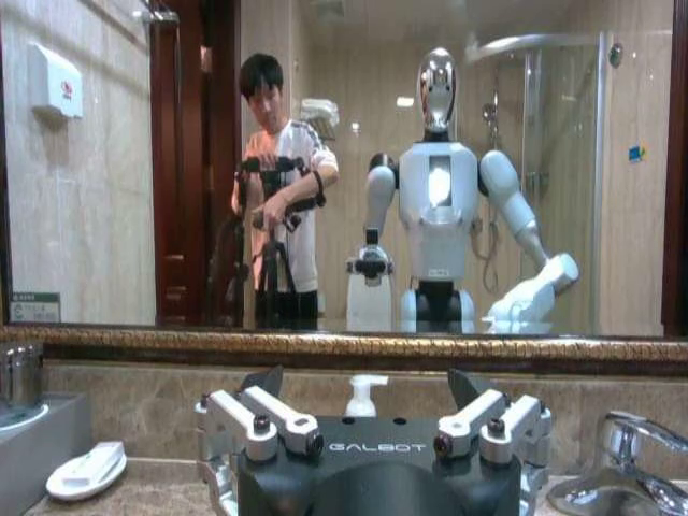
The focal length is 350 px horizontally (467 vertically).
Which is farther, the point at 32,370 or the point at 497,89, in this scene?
the point at 497,89

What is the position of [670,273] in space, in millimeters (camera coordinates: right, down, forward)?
(1531, 39, 1625)

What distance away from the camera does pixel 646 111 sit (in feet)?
5.658

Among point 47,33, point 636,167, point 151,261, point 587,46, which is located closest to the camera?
point 47,33

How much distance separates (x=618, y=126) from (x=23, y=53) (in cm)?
247.7

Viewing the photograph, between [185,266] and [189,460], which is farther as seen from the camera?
[185,266]

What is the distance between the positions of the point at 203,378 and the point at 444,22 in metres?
2.378

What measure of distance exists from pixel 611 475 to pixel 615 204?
1910 millimetres

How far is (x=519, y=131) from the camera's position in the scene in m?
2.176

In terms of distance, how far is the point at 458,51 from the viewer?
2.188 m

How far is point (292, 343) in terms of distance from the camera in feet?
1.879

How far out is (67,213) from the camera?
2.789 feet

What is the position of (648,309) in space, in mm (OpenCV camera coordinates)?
(1542, 177, 1753)

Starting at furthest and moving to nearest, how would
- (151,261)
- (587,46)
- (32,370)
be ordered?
(587,46) → (151,261) → (32,370)

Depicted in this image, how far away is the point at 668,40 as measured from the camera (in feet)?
5.306

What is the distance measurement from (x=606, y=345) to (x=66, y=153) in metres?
1.166

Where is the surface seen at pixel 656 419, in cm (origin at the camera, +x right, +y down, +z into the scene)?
(50.3, 19.1, 55.8)

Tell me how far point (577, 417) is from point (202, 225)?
1702 millimetres

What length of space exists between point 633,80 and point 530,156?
54.8 cm

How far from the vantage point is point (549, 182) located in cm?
213.7

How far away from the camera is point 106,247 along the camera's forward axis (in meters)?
0.982

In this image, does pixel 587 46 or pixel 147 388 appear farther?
pixel 587 46

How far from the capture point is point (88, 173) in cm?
90.9
